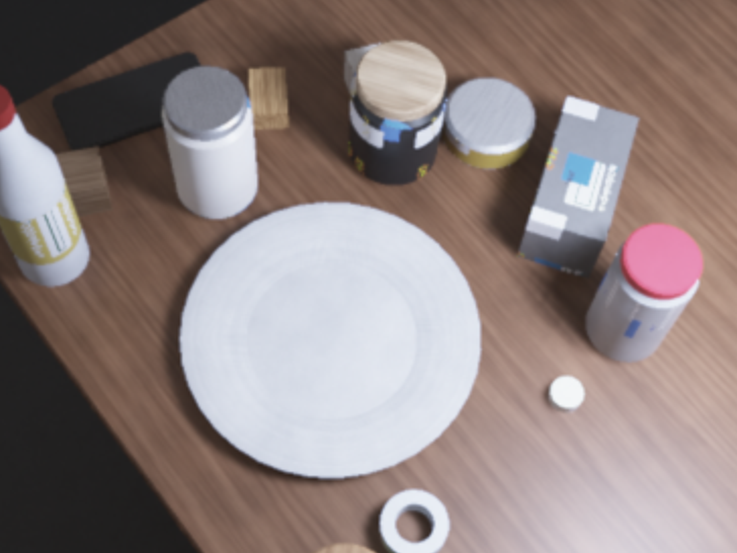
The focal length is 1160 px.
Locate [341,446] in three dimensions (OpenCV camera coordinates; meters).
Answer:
(-0.022, 0.138, 0.944)

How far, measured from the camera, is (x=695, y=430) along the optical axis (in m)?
0.97

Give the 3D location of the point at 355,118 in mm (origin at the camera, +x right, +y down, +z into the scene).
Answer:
(-11, -138, 1010)

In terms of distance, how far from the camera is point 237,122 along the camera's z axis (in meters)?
0.94

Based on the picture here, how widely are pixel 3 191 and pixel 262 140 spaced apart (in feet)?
0.92

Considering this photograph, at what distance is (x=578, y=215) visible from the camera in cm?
98.4

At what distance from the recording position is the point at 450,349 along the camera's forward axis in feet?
3.24

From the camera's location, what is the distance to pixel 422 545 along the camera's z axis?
902 millimetres

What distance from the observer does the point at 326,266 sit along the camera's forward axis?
1.03m

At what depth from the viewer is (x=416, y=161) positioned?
40.74 inches

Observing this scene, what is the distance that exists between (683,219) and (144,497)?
967 mm

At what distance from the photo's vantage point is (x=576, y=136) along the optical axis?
3.348 ft

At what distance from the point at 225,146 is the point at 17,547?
37.61 inches

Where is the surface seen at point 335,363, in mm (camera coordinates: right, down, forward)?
(-28, 74, 985)

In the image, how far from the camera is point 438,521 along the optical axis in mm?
911
